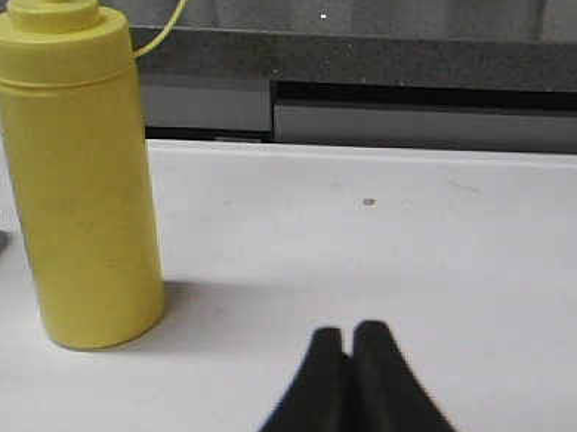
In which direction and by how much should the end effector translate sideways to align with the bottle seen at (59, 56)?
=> left 4.9in
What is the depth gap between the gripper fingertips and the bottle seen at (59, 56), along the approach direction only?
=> about 7.9in
